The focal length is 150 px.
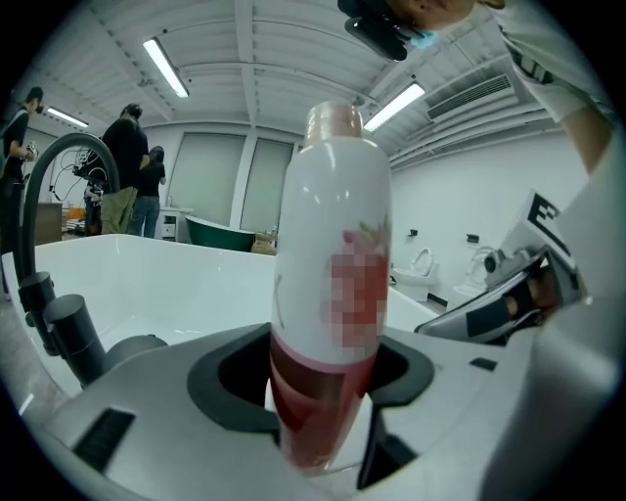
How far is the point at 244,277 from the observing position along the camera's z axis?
0.701 meters

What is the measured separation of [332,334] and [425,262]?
2.587m

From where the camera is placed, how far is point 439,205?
82.53 inches

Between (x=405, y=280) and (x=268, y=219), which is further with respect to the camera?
(x=268, y=219)

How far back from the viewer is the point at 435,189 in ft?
7.093

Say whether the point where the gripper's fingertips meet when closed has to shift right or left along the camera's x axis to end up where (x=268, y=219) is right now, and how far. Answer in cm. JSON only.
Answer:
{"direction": "left", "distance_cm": 96.3}

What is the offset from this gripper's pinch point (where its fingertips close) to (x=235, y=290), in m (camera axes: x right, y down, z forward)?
(-0.399, 0.151, 0.577)

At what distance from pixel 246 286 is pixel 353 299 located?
2.458 feet

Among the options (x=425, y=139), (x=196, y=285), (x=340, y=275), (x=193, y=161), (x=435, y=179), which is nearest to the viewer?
(x=340, y=275)

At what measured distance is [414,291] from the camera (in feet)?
6.486

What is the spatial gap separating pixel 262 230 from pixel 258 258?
257.3cm

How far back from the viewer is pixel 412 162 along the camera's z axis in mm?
2563

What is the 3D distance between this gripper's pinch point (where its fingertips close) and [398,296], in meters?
0.461

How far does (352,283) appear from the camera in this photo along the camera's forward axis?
0.197 ft

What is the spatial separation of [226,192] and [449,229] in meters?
4.320

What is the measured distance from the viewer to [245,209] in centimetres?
297.5

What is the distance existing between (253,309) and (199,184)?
3.372 metres

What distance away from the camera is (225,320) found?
0.666m

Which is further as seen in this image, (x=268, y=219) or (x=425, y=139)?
(x=268, y=219)

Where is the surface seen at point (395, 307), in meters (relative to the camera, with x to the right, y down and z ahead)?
(0.284, 0.197, 0.445)

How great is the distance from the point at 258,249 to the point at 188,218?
1614mm

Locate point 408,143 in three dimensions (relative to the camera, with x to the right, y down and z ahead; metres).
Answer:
(2.000, -2.228, 2.357)

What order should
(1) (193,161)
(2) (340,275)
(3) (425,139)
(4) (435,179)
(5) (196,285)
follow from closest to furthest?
(2) (340,275) → (5) (196,285) → (3) (425,139) → (4) (435,179) → (1) (193,161)

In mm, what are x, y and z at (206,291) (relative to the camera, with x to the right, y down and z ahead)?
(-537, 210, 646)

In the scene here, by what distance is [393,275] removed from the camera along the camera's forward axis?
2.144 m

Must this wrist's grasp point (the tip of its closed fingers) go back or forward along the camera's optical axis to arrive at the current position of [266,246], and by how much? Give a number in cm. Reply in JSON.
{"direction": "forward", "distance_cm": 167.9}
